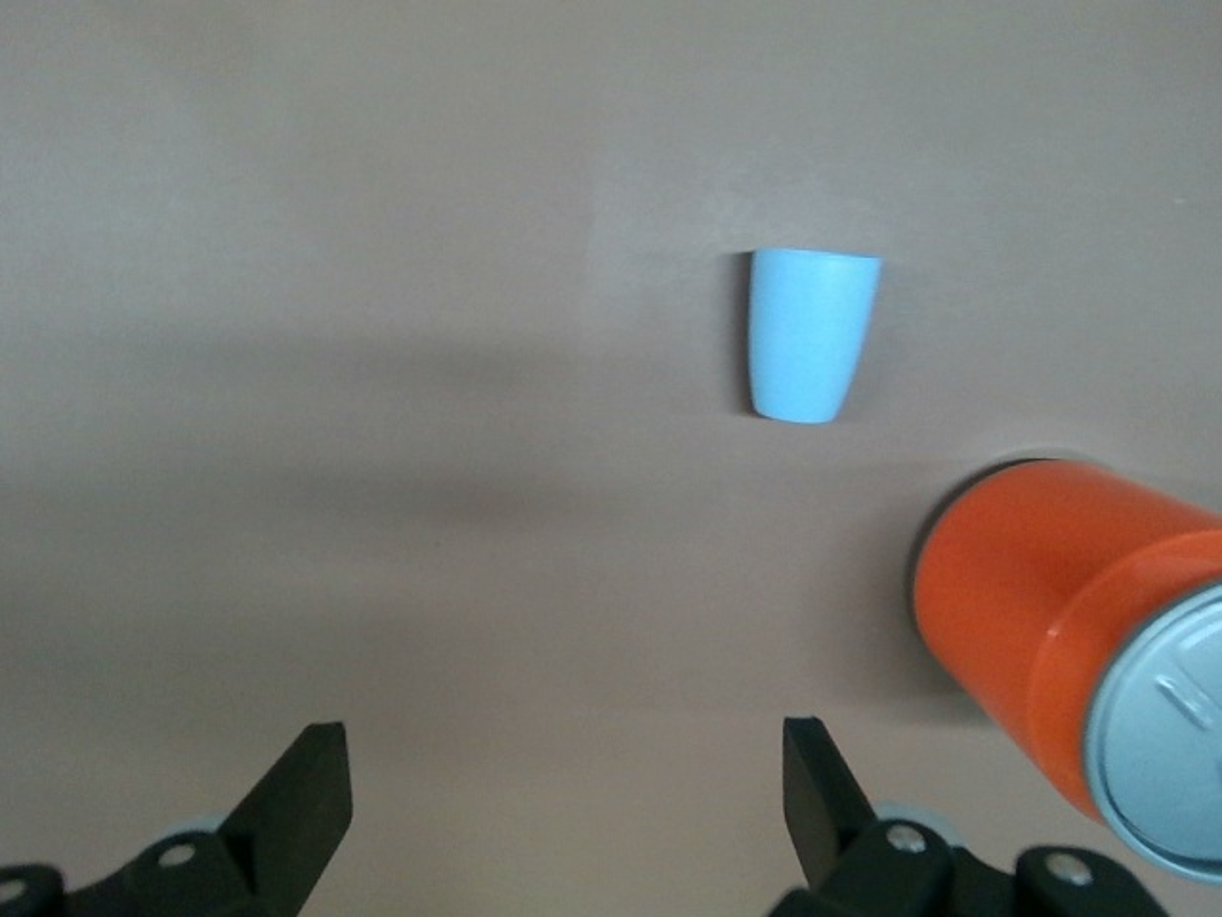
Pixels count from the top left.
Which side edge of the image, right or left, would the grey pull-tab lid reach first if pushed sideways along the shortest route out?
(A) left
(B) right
B
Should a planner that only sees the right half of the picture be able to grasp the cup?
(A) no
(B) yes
B
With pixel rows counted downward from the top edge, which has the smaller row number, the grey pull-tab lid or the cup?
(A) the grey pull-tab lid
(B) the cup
B
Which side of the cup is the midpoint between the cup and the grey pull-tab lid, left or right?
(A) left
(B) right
B
